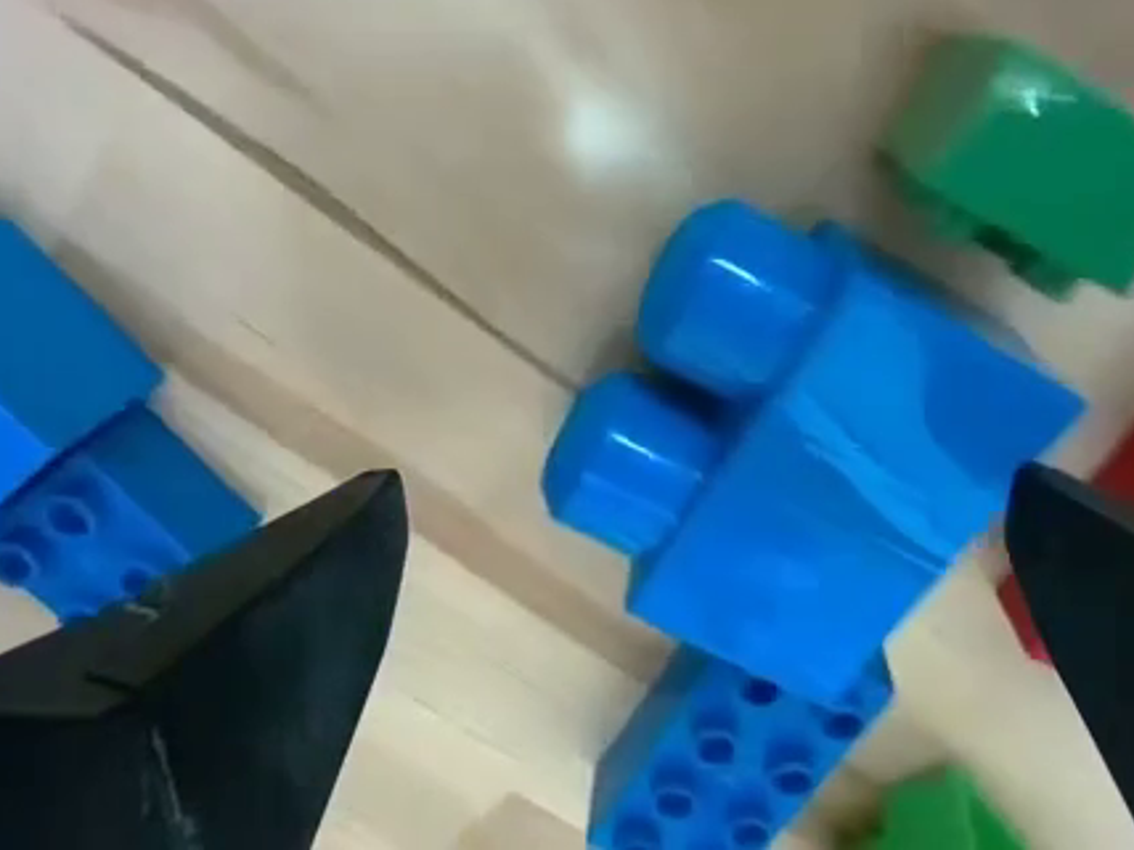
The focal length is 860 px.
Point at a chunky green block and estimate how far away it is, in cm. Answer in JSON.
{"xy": [1039, 176], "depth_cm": 10.7}
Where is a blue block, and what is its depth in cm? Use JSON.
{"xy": [721, 755], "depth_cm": 16.0}
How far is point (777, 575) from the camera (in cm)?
13.2
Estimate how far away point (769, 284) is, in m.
0.118
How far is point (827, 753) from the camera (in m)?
0.158
